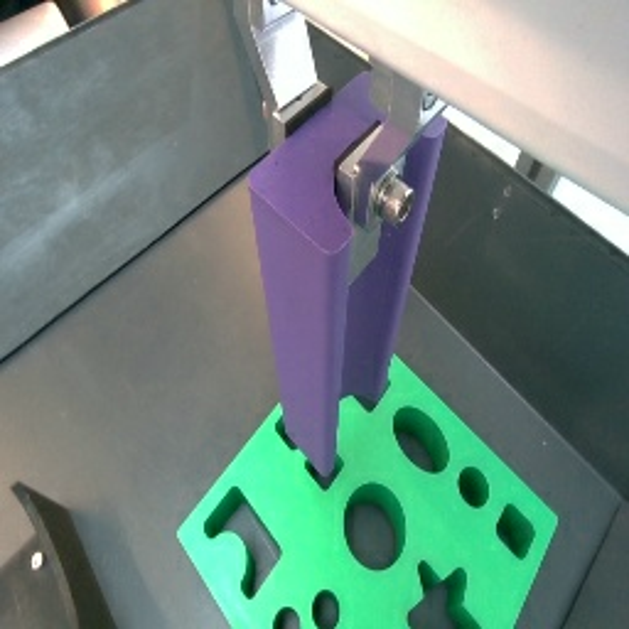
<question>what's the real distance the surface at (72, 298) to the column located at (320, 296)
Give it in inches. Answer in a sentence.</question>
<answer>My estimate is 18.2 in.</answer>
<question>what's the real distance the surface at (492, 468) to the surface at (546, 109)
Give it in inches. Answer in a sentence.</question>
<answer>My estimate is 13.1 in.</answer>
<question>what's the real distance the surface at (406, 436) to the surface at (173, 141)
Give it in inches. Answer in a sentence.</question>
<answer>My estimate is 16.1 in.</answer>
<question>what's the real distance the surface at (379, 126) to the surface at (504, 502)
Give it in inches. Answer in a sentence.</question>
<answer>My estimate is 12.0 in.</answer>
<question>The surface at (406, 436) is how far from the camera in inches? Tell me briefly.</question>
<answer>Roughly 15.7 in.</answer>
<question>distance from camera to the column located at (320, 296) in inches? Tell me briefly.</question>
<answer>4.8 in or so.</answer>
<question>How far from the camera would you say the surface at (173, 141) is in inches? Tell me briefly.</question>
<answer>Around 20.2 in.</answer>
<question>Hey, which is nearer the camera, the surface at (492, 468) or the surface at (72, 298)? Answer in a sentence.</question>
<answer>The surface at (492, 468) sits closer.</answer>
